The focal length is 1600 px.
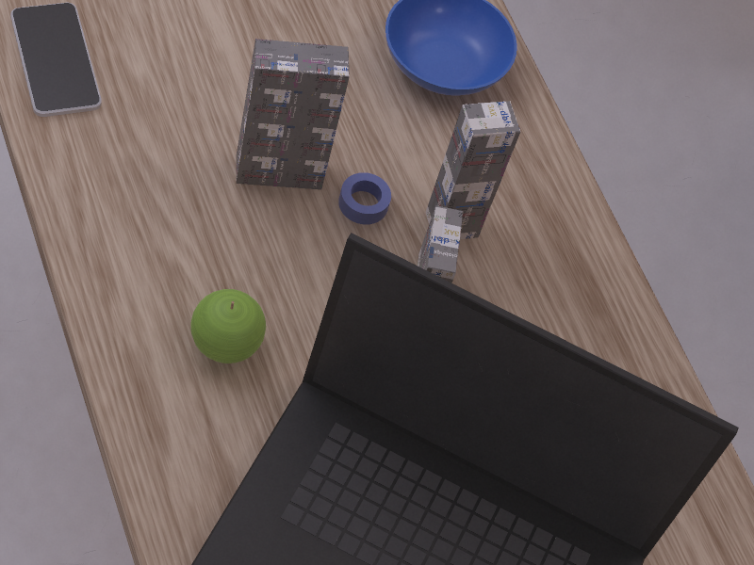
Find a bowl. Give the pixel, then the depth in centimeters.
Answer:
(450, 44), 177.6 centimeters

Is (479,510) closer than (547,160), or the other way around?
(479,510)

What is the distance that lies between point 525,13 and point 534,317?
1.380 metres

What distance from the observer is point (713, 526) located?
59.41 inches

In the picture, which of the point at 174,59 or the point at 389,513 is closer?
the point at 389,513

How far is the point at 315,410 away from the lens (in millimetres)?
1489

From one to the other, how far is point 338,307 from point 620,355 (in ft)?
1.120

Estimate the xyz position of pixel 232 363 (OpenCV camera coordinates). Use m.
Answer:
(-0.135, 0.075, 1.491)

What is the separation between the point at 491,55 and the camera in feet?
5.789

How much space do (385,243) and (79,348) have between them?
0.329 m

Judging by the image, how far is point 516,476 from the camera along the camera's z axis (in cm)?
146.2

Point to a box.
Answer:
(291, 113)

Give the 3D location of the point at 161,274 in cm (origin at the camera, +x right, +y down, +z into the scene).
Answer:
(-21.0, -0.8, 155.4)

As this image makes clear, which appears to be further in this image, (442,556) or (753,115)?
(753,115)

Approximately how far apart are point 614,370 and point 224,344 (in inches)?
14.58

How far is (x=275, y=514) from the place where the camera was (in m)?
1.425

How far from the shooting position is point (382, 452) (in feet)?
4.842

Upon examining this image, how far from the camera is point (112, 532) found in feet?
7.240

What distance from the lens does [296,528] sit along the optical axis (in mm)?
1421
